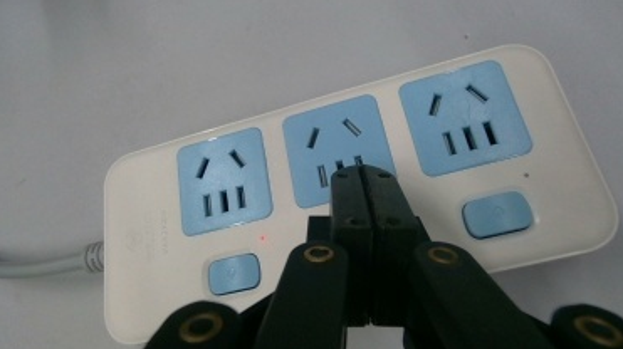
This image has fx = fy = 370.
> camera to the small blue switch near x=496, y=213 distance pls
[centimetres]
10.7 centimetres
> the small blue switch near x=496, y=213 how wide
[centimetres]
1.1 centimetres
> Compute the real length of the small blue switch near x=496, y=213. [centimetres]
1.8 centimetres
